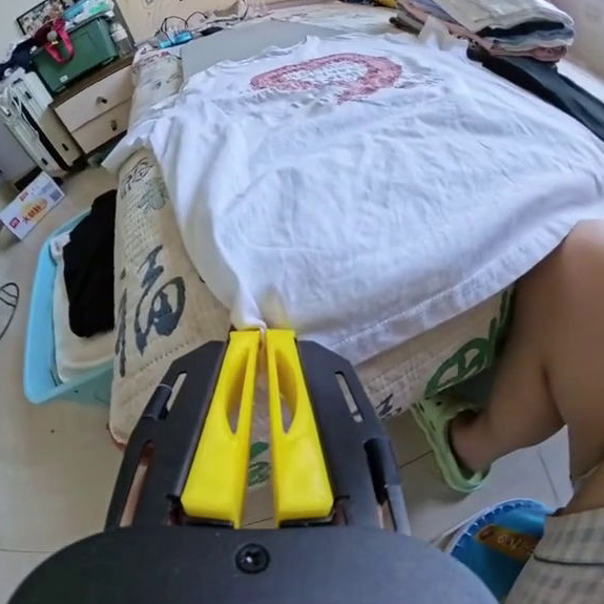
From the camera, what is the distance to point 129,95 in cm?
118.9

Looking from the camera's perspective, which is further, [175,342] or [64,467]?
[64,467]

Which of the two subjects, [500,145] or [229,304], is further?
[500,145]

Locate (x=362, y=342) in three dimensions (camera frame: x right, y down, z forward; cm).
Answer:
(3.5, 2.2, 16.4)

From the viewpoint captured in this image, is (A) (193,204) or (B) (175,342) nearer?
(B) (175,342)

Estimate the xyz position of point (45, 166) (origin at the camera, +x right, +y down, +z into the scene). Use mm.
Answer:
(-1512, -883, 1257)

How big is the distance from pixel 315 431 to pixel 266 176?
0.649 ft

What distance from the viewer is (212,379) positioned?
0.090 metres

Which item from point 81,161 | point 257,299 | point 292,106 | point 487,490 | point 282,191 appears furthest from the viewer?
point 81,161

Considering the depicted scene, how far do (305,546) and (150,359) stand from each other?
0.169 metres

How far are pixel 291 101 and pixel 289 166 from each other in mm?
176

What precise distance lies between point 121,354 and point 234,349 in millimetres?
142

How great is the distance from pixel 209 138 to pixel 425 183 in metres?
0.236

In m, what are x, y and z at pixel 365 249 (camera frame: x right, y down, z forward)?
(0.038, -0.031, 0.174)

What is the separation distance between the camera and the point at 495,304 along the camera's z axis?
0.774ft

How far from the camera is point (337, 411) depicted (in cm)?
8.3

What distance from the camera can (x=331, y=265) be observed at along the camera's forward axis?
16.9 cm

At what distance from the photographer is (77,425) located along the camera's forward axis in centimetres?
61.5

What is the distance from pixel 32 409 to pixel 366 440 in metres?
1.096

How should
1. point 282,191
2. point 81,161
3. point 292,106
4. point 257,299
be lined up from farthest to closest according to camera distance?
point 81,161, point 292,106, point 282,191, point 257,299

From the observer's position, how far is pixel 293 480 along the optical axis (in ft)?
0.206

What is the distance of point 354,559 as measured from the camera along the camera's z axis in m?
0.042

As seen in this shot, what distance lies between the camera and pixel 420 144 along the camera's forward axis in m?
0.231
